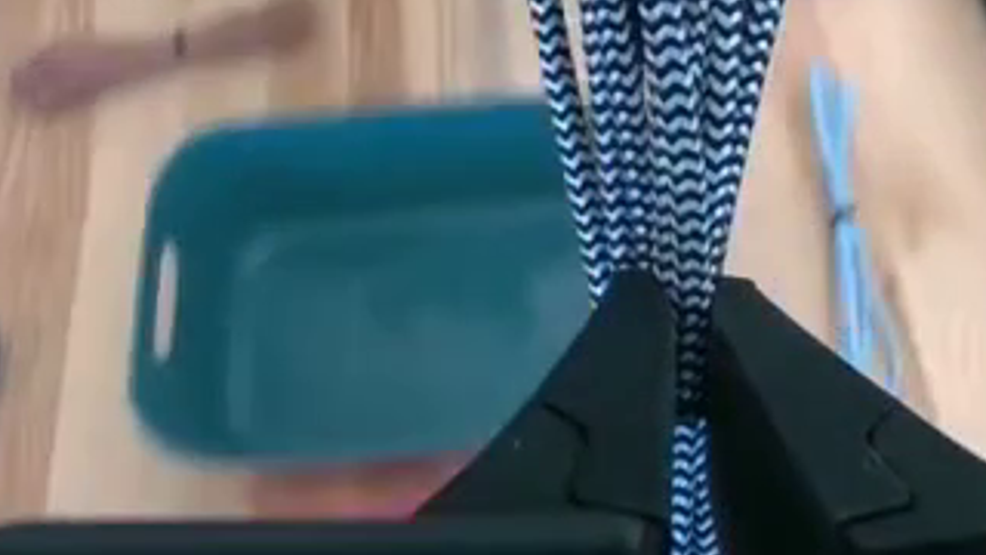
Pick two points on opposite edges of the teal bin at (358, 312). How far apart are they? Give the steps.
Actual size ≈ 14.8 cm
Opposite edges: (339, 116), (371, 457)
Apparent size = sqrt((371 - 339)^2 + (457 - 116)^2) = 342 px
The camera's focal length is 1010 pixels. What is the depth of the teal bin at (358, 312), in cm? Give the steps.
Depth = focal length * actual size / apparent size = 1010 * 14.8 / 342 = 43.7 cm
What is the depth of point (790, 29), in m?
0.55
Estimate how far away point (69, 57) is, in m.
0.53
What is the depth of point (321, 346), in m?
0.46
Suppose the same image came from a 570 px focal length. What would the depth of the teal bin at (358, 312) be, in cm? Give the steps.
Depth = focal length * actual size / apparent size = 570 * 14.8 / 342 = 24.7 cm
